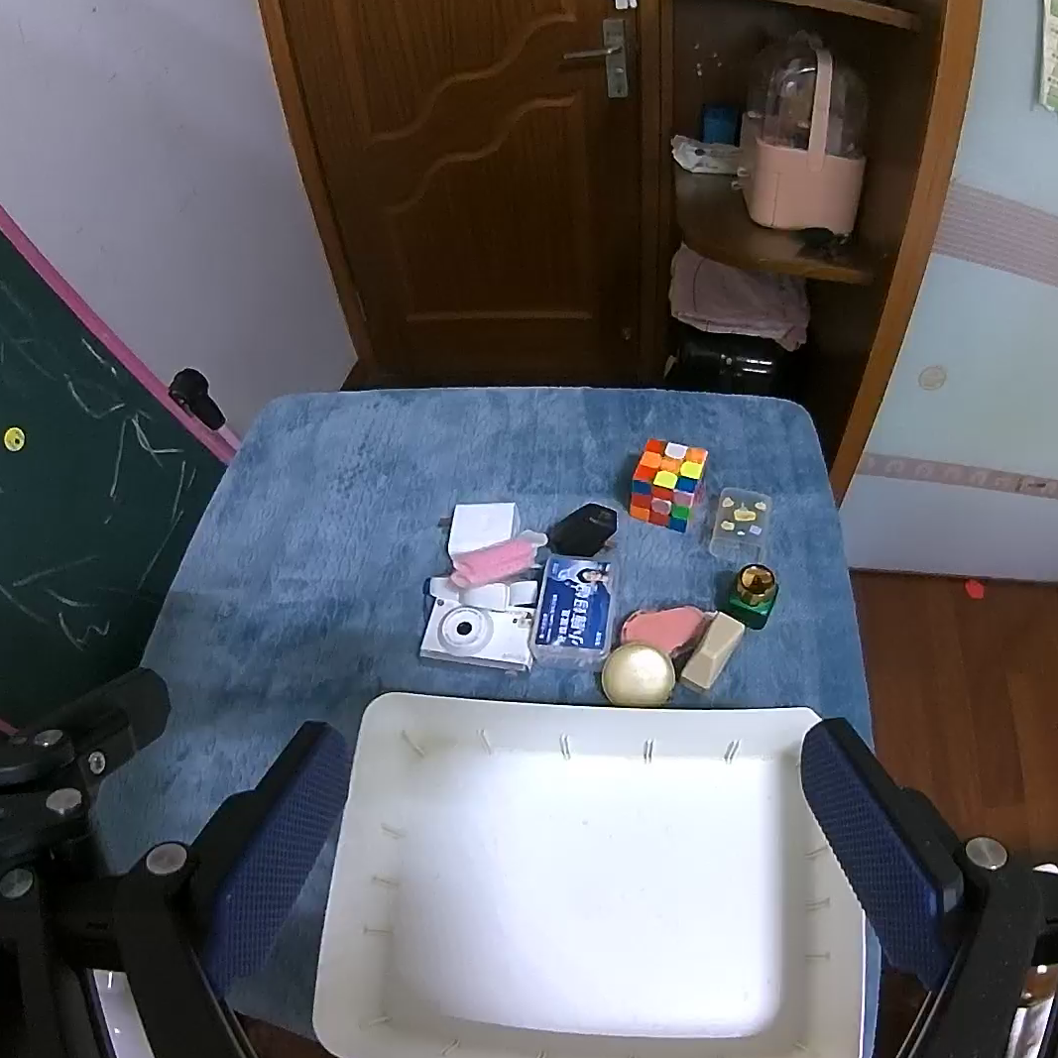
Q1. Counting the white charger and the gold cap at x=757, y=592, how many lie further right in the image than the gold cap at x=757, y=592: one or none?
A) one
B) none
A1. B

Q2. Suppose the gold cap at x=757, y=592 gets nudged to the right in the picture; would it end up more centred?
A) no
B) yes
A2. A

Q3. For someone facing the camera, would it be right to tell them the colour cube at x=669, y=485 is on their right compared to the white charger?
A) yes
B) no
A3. B

